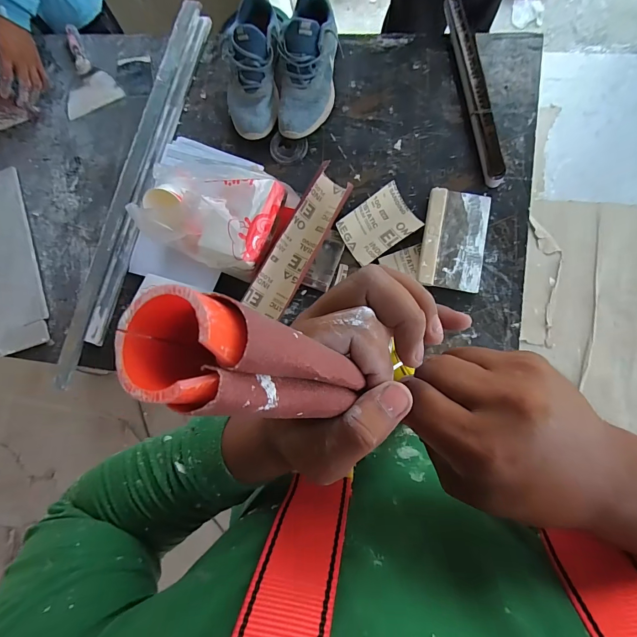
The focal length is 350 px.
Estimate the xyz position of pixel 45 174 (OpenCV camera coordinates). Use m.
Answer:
(-0.617, -0.325, 0.799)

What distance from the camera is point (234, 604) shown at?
16.9cm

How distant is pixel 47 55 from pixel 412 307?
1.120 metres

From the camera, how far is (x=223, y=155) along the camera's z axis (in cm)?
75.4

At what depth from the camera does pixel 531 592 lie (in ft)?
0.598

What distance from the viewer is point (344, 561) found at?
194 millimetres

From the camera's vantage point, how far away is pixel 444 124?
27.88 inches

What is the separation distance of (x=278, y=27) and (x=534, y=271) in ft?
4.037

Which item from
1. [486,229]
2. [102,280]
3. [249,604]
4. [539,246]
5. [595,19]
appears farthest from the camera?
[595,19]

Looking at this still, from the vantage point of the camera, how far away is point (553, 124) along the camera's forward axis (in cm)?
145.4

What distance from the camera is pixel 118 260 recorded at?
74.9 centimetres

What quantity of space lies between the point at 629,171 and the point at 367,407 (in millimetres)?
1847

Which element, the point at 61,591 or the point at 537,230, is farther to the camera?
the point at 537,230

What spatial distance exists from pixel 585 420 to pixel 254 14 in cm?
87.3

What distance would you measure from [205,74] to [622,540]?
3.234ft

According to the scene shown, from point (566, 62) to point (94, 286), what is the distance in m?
1.970

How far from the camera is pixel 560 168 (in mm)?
1431

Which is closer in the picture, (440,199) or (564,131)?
(440,199)

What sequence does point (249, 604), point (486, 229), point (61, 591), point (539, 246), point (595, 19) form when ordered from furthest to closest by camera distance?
point (595, 19), point (539, 246), point (486, 229), point (61, 591), point (249, 604)

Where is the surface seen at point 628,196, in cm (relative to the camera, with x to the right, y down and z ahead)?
(123.7, -48.7, 139.5)

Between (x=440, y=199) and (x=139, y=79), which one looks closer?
(x=440, y=199)

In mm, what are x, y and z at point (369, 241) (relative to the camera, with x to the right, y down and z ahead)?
(103, -153, 700)

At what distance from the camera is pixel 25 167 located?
2.656 ft
